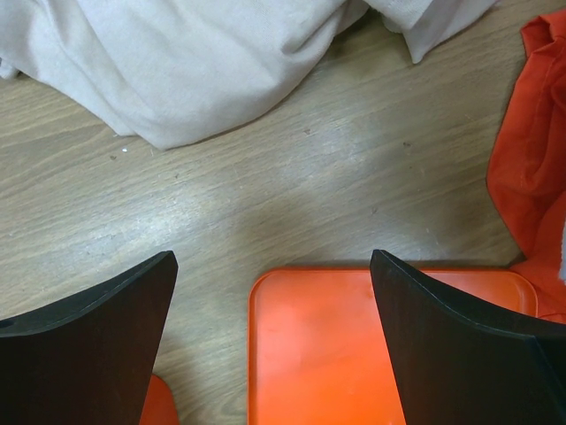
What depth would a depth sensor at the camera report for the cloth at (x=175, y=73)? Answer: Approximately 0.191 m
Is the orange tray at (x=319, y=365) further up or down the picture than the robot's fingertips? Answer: Down
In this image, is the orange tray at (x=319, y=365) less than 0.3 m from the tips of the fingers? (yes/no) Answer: Yes
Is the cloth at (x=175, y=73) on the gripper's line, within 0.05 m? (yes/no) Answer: No
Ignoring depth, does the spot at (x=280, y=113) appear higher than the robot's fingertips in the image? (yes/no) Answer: Yes
